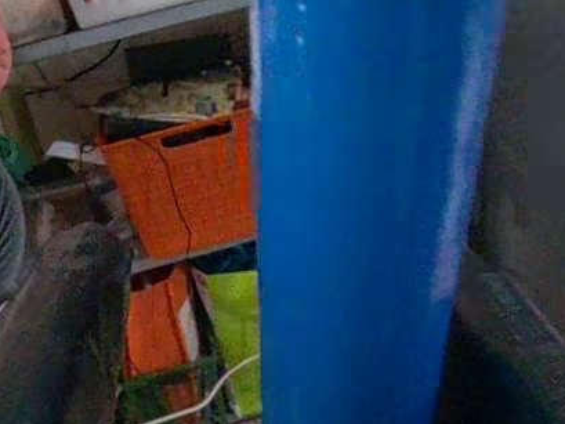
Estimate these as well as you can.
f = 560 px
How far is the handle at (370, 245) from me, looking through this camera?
5.6 cm
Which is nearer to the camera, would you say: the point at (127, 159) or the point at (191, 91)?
The point at (127, 159)
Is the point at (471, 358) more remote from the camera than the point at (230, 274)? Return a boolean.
False
